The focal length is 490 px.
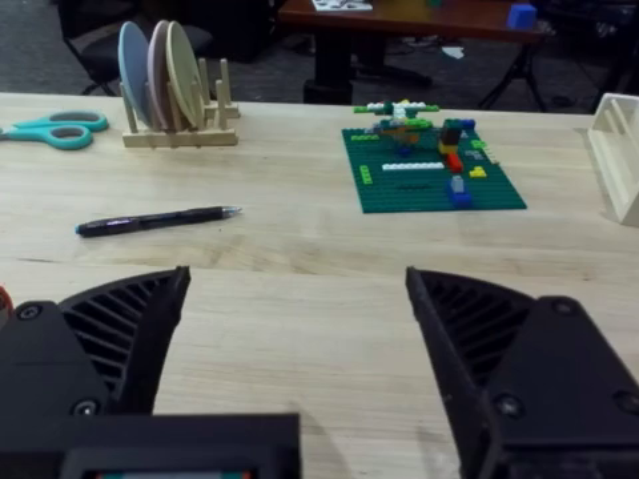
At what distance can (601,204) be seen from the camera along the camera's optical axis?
1.628 feet

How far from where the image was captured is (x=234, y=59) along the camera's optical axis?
2783 millimetres

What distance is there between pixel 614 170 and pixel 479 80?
2504 mm

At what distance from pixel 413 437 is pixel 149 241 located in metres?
0.270

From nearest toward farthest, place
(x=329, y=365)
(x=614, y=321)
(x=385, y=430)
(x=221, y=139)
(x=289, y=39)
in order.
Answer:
(x=385, y=430) < (x=329, y=365) < (x=614, y=321) < (x=221, y=139) < (x=289, y=39)

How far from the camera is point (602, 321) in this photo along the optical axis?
1.252ft

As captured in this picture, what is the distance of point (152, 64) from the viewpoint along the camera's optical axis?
0.484 metres

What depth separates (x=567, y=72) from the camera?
284.9 cm

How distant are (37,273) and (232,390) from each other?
0.659 feet

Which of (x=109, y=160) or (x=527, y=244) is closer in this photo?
(x=527, y=244)

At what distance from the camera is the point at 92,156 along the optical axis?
0.525 meters

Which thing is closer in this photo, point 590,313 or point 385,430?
point 385,430

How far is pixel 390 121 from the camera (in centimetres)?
51.6

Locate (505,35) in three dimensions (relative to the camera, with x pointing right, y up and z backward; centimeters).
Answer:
(52.0, 57.5, -138.9)

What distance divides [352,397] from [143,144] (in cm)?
37.8

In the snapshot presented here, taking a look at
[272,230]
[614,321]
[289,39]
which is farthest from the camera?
[289,39]

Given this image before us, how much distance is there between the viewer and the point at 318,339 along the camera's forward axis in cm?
35.5

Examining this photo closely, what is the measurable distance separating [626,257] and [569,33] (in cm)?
321.1

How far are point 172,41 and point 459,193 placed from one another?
330 millimetres

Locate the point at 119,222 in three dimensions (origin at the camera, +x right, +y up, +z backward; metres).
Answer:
(-0.181, 0.015, -0.430)

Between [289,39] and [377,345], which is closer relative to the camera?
[377,345]

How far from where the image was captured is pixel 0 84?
100.91 inches

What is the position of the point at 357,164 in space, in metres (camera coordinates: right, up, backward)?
(0.040, 0.082, -0.529)
